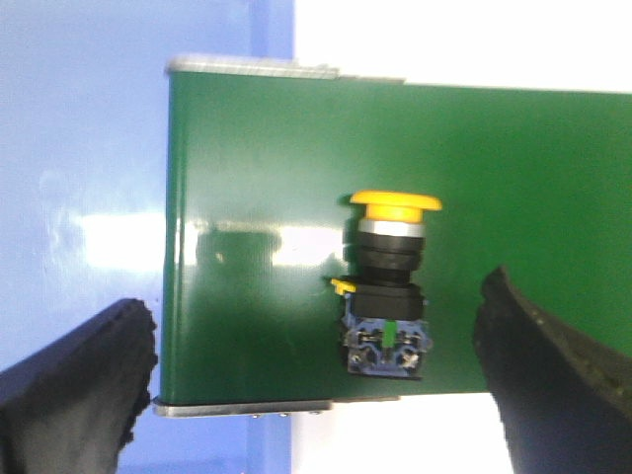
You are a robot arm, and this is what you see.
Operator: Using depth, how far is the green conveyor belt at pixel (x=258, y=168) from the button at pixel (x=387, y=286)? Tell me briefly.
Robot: My estimate is 8.0 centimeters.
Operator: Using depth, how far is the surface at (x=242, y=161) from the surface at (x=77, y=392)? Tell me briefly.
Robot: My estimate is 15.0 centimeters.
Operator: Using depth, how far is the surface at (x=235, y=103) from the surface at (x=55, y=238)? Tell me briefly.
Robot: My estimate is 13.6 centimeters.
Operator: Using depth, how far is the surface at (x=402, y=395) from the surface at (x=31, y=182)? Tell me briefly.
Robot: My estimate is 22.9 centimeters.
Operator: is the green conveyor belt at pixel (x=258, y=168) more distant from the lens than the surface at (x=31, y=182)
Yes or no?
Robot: no
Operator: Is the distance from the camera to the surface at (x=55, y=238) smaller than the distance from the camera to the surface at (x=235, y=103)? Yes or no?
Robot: no
